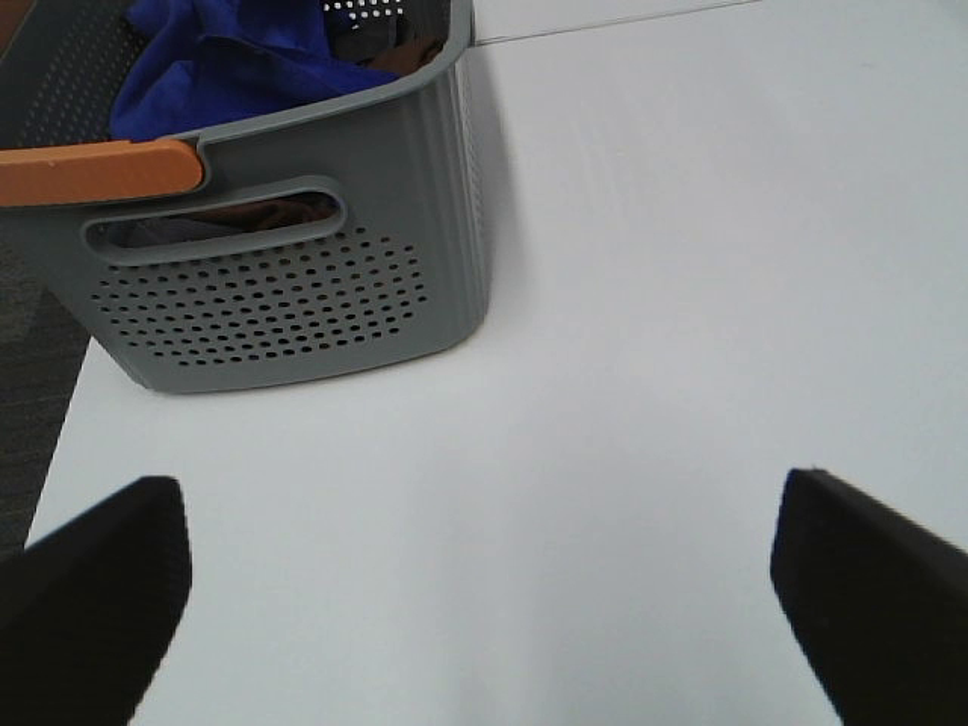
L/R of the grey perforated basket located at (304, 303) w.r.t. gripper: Left.
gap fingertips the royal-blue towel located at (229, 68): 45.0 centimeters.
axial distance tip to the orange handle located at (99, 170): 21.1 centimeters.
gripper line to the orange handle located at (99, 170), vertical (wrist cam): Up by 2.4 centimeters.
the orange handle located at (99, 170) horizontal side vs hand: Left.
